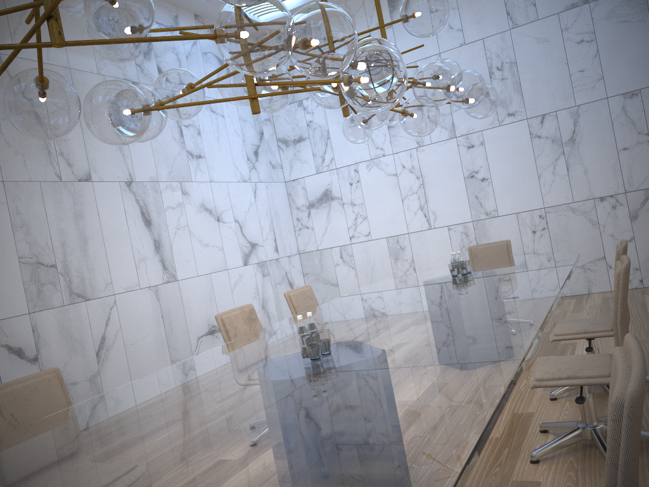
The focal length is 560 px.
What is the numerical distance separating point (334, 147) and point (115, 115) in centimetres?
695

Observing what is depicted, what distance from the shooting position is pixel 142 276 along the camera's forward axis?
6.49m

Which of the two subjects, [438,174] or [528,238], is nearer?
[528,238]

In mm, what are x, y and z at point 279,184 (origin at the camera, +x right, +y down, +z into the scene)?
(-752, -998, 9465)

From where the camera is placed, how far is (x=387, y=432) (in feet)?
5.09

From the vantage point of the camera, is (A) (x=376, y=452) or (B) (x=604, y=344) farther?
(B) (x=604, y=344)

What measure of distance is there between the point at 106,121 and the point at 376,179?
22.1ft

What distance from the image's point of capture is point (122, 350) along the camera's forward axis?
606 cm

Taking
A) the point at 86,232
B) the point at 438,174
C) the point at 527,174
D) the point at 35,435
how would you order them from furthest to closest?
the point at 438,174 > the point at 527,174 > the point at 86,232 > the point at 35,435

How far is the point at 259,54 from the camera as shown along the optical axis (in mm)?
1897

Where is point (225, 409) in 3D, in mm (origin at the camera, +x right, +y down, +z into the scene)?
(-373, 626, 2124)

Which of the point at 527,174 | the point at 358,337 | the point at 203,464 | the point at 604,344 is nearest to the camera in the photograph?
the point at 203,464

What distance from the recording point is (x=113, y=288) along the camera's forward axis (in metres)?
6.11

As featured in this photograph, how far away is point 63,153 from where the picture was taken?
5833 mm

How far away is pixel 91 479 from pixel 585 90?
297 inches

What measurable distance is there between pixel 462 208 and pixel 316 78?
642cm

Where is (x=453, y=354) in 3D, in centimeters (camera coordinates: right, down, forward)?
(52, 45, 228)

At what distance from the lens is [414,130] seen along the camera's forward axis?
3.88 metres

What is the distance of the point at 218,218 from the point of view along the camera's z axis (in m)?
7.89

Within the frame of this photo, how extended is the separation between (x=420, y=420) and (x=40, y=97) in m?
1.79

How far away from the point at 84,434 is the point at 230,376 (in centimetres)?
72

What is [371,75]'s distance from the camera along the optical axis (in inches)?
88.0

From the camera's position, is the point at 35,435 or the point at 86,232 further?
the point at 86,232
